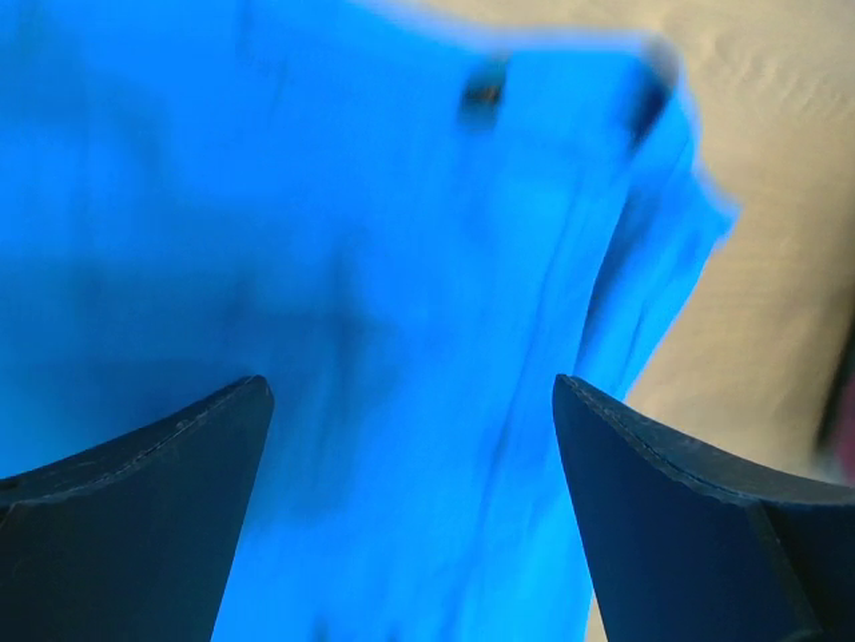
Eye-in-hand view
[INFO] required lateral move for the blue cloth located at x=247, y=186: Left
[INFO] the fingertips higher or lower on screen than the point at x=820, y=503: Higher
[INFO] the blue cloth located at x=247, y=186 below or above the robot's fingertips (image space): Above
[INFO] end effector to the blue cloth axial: 0.043 m
